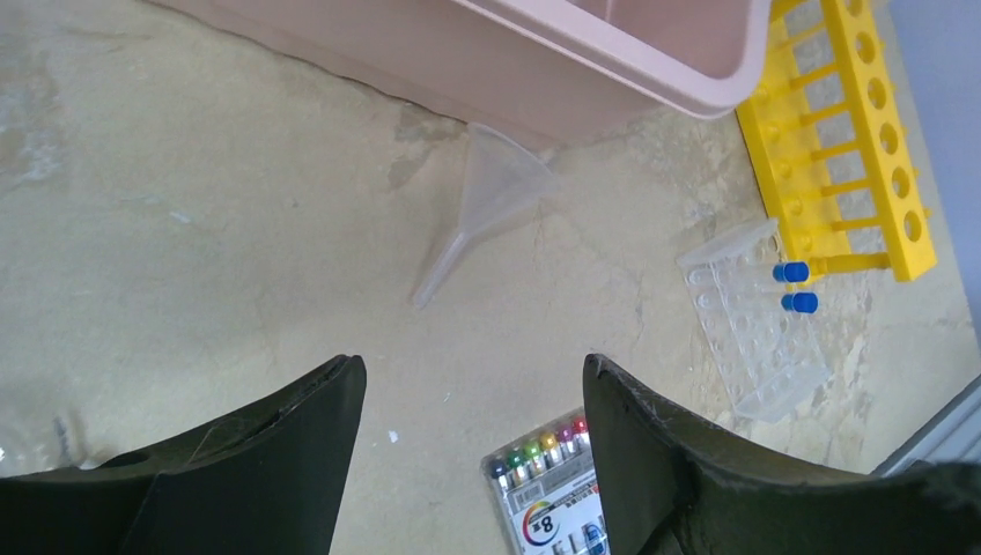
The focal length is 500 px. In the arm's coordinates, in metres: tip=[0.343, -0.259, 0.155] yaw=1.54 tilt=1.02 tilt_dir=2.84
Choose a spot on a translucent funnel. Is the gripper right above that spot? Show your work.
Translucent funnel: at (509, 178)
Spot straight below the gripper: (381, 356)
Error right in the picture ~ 0.076 m
Error up in the picture ~ 0.111 m
Picture right, in the arm's axes = (cos(yaw), sin(yaw)) = (cos(1.54), sin(1.54)) = (0.031, 1.000)
Picture up, in the arm's axes = (-sin(yaw), cos(yaw)) = (-1.000, 0.031)
Move = error right * picture right + error up * picture up = 0.076 * (0.031, 1.000) + 0.111 * (-1.000, 0.031) = (-0.109, 0.079) m
Goal = tip + move = (0.343, -0.259) + (-0.109, 0.079) = (0.234, -0.180) m
Length of the move = sqrt((-0.109)**2 + 0.079**2) = 0.135 m
Lined up (within 0.02 m)? 0.135 >= 0.02, so no
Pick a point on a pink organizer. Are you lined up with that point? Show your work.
Pink organizer: at (543, 68)
Spot straight below the gripper: (381, 356)
Error right in the picture ~ 0.036 m
Error up in the picture ~ 0.114 m
Picture right, in the arm's axes = (cos(yaw), sin(yaw)) = (cos(1.54), sin(1.54)) = (0.031, 1.000)
Picture up, in the arm's axes = (-sin(yaw), cos(yaw)) = (-1.000, 0.031)
Move = error right * picture right + error up * picture up = 0.036 * (0.031, 1.000) + 0.114 * (-1.000, 0.031) = (-0.113, 0.040) m
Goal = tip + move = (0.343, -0.259) + (-0.113, 0.040) = (0.230, -0.219) m
Length of the move = sqrt((-0.113)**2 + 0.040**2) = 0.120 m
Lined up (within 0.02 m)? 0.120 >= 0.02, so no
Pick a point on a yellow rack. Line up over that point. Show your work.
Yellow rack: at (777, 118)
Spot straight below the gripper: (381, 356)
Error right in the picture ~ 0.316 m
Error up in the picture ~ 0.195 m
Picture right, in the arm's axes = (cos(yaw), sin(yaw)) = (cos(1.54), sin(1.54)) = (0.031, 1.000)
Picture up, in the arm's axes = (-sin(yaw), cos(yaw)) = (-1.000, 0.031)
Move = error right * picture right + error up * picture up = 0.316 * (0.031, 1.000) + 0.195 * (-1.000, 0.031) = (-0.185, 0.322) m
Goal = tip + move = (0.343, -0.259) + (-0.185, 0.322) = (0.158, 0.063) m
Length of the move = sqrt((-0.185)**2 + 0.322**2) = 0.371 m
Lined up before the move (within 0.02 m)? 0.371 >= 0.02, so no
